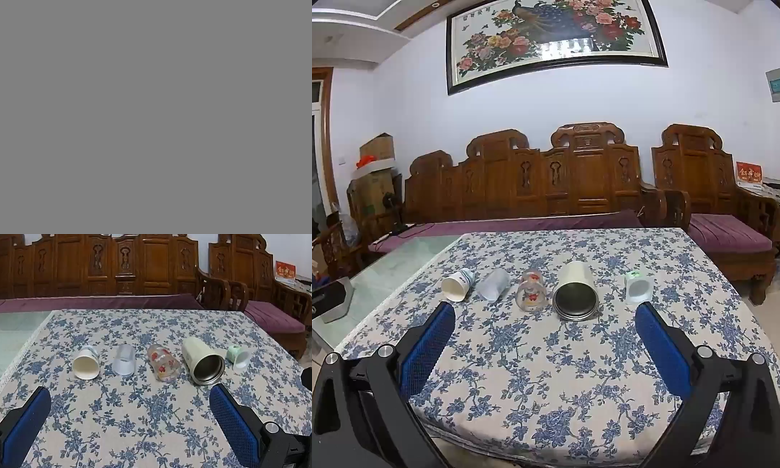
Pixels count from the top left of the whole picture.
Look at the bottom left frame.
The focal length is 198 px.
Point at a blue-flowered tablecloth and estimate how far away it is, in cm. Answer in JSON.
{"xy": [131, 418], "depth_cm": 38.8}
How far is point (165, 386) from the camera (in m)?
0.476
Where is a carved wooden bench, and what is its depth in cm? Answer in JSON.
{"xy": [98, 272], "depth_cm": 152.5}
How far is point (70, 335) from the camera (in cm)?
69.8
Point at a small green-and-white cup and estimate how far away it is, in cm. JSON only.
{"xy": [237, 356], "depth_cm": 51.5}
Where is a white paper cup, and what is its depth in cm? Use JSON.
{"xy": [86, 362], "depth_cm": 48.3}
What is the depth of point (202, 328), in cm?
77.1
